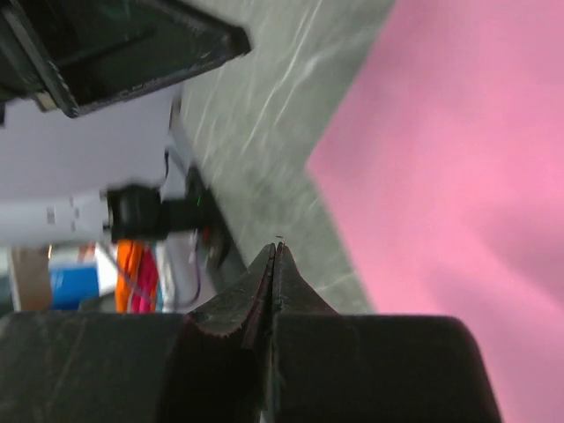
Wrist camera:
How far from the camera would you say the surface at (545, 341) is? [centimetres] Format: JSON
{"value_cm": 15.0}
Give the depth of the surface at (253, 234) relative to the camera. [centimetres] Format: JSON
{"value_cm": 43.0}
Is the surface at (77, 339) nearer the camera than the surface at (94, 100) is? Format: JSON
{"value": true}
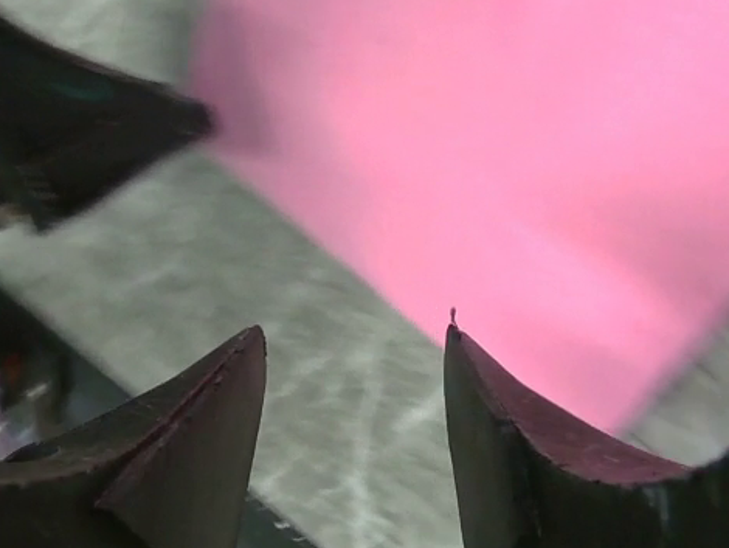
How far from the camera would you say the surface at (526, 145) is? [centimetres] Format: JSON
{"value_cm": 20.2}
Give the depth of the surface at (5, 208) relative to the camera. [centimetres] Format: JSON
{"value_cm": 21.2}
Is the surface at (2, 65) nearer the camera than the surface at (266, 474) is? Format: JSON
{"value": true}
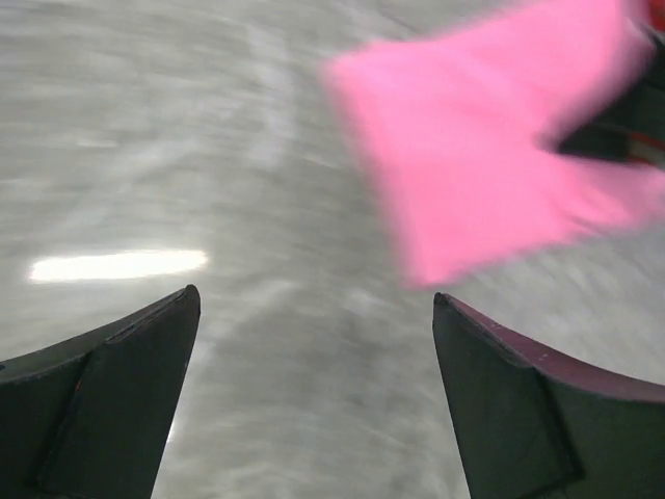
How far from the camera would you say the surface at (369, 133) is? [centimetres] Format: JSON
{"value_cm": 36.9}
Give the depth of the surface at (488, 231) relative to the camera. [centimetres] Format: JSON
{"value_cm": 38.4}
Is the surface at (520, 327) nearer the camera than the surface at (64, 219) is? Format: JSON
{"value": false}
